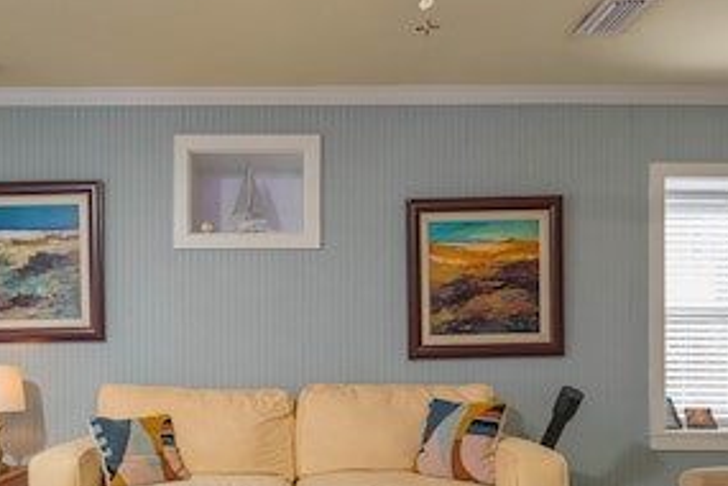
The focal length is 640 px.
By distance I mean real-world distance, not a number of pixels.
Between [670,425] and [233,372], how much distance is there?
243cm

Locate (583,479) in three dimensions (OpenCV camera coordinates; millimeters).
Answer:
(1158, 1304, 3544)

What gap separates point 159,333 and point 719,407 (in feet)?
10.5

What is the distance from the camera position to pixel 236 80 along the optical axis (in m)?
3.46

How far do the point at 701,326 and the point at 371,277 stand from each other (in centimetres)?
194

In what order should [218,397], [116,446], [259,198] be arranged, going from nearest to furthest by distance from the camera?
[116,446] → [218,397] → [259,198]

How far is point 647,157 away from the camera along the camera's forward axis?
3.94m

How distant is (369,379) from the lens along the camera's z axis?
3468 mm

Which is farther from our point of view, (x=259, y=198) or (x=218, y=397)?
(x=259, y=198)

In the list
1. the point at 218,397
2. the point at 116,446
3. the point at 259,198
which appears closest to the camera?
the point at 116,446

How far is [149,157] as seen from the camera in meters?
3.45

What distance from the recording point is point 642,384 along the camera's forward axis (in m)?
3.70

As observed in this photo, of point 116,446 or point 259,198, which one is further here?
point 259,198

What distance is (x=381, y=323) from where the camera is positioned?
3.52 meters

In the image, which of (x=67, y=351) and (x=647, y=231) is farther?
(x=647, y=231)

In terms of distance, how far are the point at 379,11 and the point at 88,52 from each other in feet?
4.41

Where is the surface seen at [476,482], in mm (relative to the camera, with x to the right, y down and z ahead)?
(460, 1027, 2700)

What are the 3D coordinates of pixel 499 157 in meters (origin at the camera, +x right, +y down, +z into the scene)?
(0.68, -0.42, 3.79)

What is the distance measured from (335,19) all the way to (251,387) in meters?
1.80

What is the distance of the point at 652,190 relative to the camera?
12.8 ft

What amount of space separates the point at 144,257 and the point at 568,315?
7.62ft

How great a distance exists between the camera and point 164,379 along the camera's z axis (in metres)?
3.26

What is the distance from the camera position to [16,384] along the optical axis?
285cm
